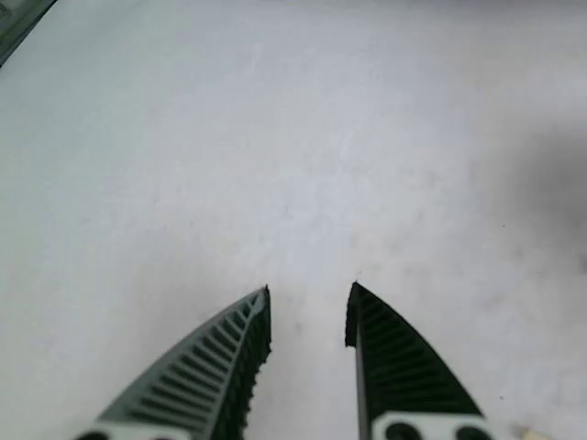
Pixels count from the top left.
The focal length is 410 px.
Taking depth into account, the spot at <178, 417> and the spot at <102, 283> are 19.9 cm apart.
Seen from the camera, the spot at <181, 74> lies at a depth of 35.3 cm.
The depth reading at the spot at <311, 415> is 18.5 cm.
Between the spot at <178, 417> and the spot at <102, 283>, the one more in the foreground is the spot at <178, 417>.
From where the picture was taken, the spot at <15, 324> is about 25.0 cm away.
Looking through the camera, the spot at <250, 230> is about 24.7 cm away.
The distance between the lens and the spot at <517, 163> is 23.1 cm.
